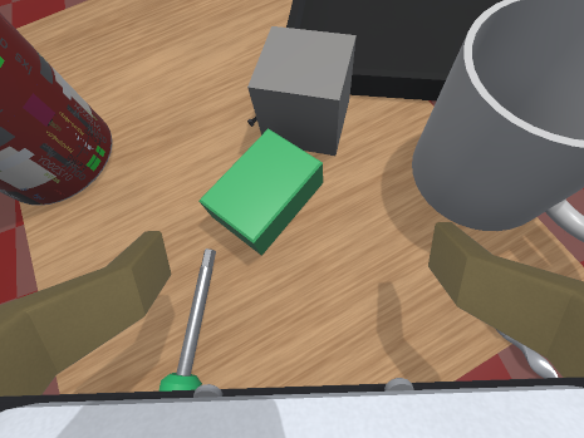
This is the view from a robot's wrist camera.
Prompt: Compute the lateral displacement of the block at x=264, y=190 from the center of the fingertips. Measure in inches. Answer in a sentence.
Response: The lateral move that lines the hand up with the block at x=264, y=190 is 0.7 inches left.

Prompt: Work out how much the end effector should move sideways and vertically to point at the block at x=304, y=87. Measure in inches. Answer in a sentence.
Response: The sideways and vertical offset from the gripper's axis to the block at x=304, y=87 is 0.1 inches right and 2.3 inches up.

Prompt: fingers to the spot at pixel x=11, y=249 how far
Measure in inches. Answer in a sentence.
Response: From the fingertips, the distance to the spot at pixel x=11, y=249 comes to 7.3 inches.

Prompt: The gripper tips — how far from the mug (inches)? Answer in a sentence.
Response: The gap between the jaw tips and the mug is about 6.2 inches.

